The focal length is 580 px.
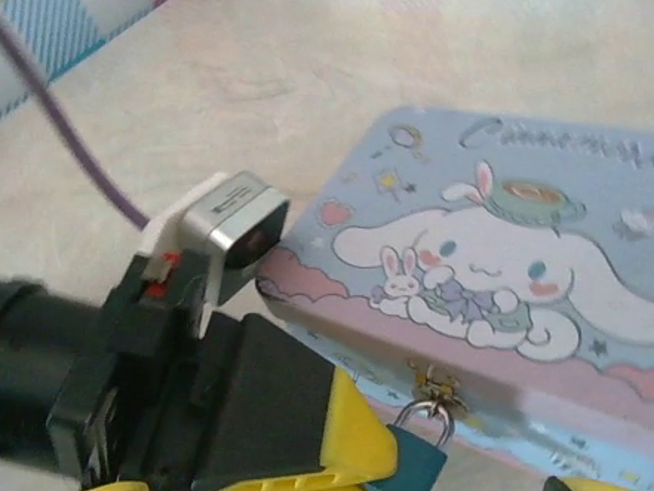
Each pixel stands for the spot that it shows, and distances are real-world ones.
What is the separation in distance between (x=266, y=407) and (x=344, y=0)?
1.663 feet

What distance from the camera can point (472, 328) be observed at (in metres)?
0.195

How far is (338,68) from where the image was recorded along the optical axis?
0.501 m

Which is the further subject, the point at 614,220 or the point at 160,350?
the point at 614,220

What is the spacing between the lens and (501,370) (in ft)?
0.593

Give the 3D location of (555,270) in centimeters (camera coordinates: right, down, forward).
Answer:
(7.9, 0.9, 20.1)

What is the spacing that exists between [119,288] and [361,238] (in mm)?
105

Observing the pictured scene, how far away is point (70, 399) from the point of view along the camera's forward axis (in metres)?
0.140

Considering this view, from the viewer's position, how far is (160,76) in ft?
1.957

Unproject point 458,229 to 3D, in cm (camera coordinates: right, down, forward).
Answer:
(5.2, -0.6, 22.7)

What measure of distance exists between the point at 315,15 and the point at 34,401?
1.655ft

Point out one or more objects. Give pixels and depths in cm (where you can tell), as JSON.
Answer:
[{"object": "pale blue cartoon tin", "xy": [567, 252], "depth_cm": 20.5}, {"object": "purple cable", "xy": [77, 141]}, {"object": "padlock", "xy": [413, 470], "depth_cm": 19.2}]

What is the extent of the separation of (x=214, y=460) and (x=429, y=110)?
19.6cm

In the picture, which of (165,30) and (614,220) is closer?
(614,220)

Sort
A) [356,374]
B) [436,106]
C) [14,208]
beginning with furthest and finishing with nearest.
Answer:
[14,208] → [436,106] → [356,374]

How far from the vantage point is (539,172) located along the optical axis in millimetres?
236

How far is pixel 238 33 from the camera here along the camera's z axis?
61.3 cm

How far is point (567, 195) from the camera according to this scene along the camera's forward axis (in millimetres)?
223
